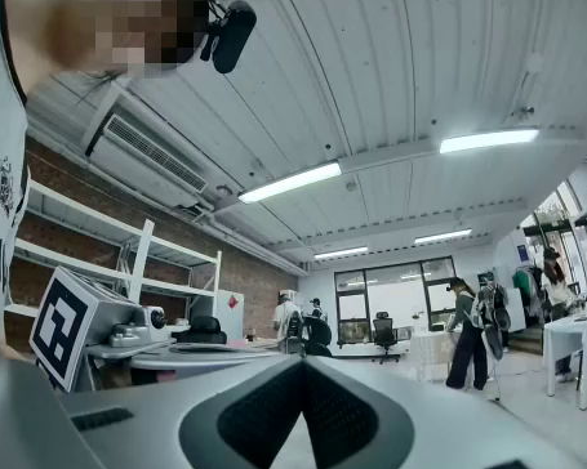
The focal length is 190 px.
**Question:** What's the z-distance of pixel (195, 209) from the camera?
**Answer:** 2.46 m

**Question:** Give the depth of pixel (338, 267) relative to the camera.
**Answer:** 5.02 m

**Question:** is the camera less than 4.4 m away from pixel (225, 282)
Yes or no?
**Answer:** Yes

**Question:** Please determine how far apart pixel (276, 114) and pixel (168, 235) are.
**Answer:** 1.98 m

**Question:** Say the depth of pixel (376, 81).
**Answer:** 1.29 m

**Question:** Does pixel (168, 235) or pixel (276, 114) sit farther from the camera?
**Answer:** Pixel (168, 235)

**Question:** Distance, pixel (338, 267) to pixel (338, 137)?
**Answer:** 3.77 m

